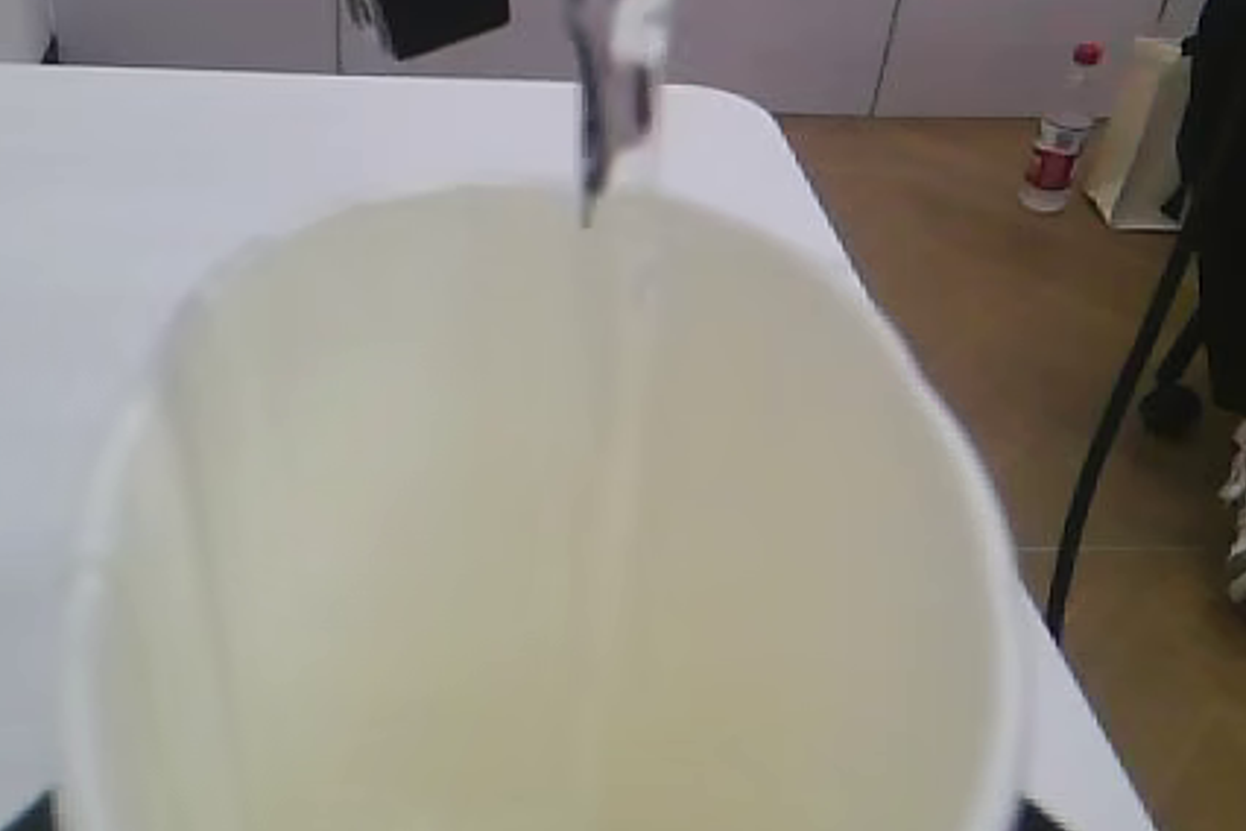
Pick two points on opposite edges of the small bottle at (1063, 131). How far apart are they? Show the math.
Real size ≈ 26.0 cm
Opposite edges: (1039, 212), (1090, 45)
Size in the image = √((1090 − 1039)² + (212 − 45)²) = 175 px
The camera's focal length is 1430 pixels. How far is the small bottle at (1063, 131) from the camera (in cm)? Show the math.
Distance from the camera = focal length × real size ÷ size in the image = 1430 × 26.0 ÷ 175 = 212.5 cm
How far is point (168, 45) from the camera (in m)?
2.06
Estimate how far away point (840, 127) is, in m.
2.30
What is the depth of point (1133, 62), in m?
2.15
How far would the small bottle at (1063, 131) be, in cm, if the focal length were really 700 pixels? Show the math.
Distance from the camera = focal length × real size ÷ size in the image = 700 × 26.0 ÷ 175 = 104.0 cm
